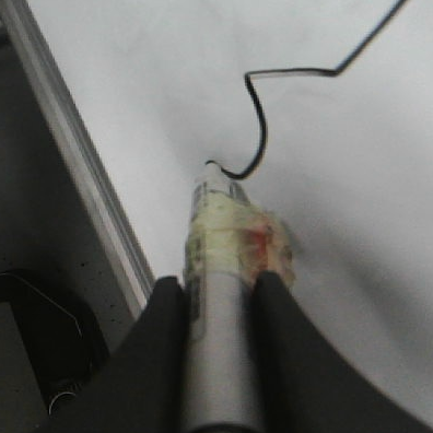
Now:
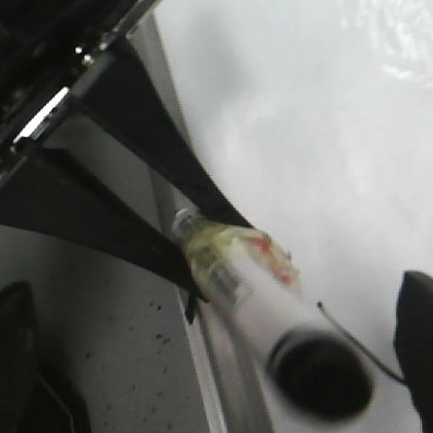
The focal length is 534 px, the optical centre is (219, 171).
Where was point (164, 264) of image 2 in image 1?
moved
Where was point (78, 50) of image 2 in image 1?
moved
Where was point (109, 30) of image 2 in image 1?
moved
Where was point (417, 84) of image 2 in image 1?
out of view
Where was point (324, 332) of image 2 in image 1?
moved
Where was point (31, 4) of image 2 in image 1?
moved
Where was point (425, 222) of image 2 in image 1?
[229, 9]
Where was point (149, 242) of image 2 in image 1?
moved
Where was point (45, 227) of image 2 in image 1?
moved
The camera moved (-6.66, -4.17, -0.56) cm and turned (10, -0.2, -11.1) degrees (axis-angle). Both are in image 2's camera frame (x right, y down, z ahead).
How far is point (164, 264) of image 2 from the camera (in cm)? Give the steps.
Match in image 1: it moved, so can't triangulate
Depth by eye ~ 15.4 cm
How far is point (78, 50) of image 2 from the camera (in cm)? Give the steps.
Match in image 1: it moved, so can't triangulate
Depth by eye ~ 14.5 cm
